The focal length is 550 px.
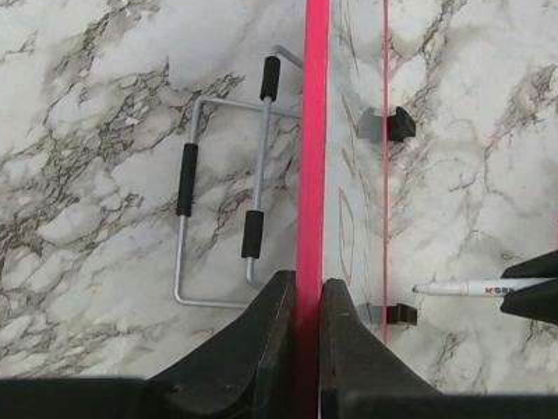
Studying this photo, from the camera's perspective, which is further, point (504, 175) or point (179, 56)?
point (504, 175)

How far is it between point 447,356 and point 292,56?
0.877ft

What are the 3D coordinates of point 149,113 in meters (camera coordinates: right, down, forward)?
(-0.092, -0.069, 0.407)

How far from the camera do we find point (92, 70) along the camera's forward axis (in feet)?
1.329

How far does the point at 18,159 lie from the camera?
0.379m

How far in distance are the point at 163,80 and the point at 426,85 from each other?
0.219 meters

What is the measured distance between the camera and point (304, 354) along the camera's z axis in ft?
0.298

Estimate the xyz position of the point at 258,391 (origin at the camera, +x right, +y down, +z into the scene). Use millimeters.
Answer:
(-3, 25, 76)

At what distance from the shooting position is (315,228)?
0.437 feet

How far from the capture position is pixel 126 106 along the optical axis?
1.325ft

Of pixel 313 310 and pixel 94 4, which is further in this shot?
pixel 94 4

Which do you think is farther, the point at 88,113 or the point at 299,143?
the point at 299,143

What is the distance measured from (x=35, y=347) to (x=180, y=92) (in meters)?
0.200

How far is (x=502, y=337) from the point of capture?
42.9cm

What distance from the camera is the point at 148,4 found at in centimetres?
42.7

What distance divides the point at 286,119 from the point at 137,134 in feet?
0.367

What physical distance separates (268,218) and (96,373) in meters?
0.155

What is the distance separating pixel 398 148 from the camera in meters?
0.448

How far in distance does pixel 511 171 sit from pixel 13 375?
16.21 inches

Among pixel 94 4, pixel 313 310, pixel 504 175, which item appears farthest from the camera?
pixel 504 175

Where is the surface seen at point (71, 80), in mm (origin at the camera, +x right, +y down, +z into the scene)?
(-145, -91, 400)

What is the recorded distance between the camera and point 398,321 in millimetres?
395

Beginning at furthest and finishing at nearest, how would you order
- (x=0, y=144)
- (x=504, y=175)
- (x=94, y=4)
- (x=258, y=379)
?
(x=504, y=175)
(x=94, y=4)
(x=0, y=144)
(x=258, y=379)
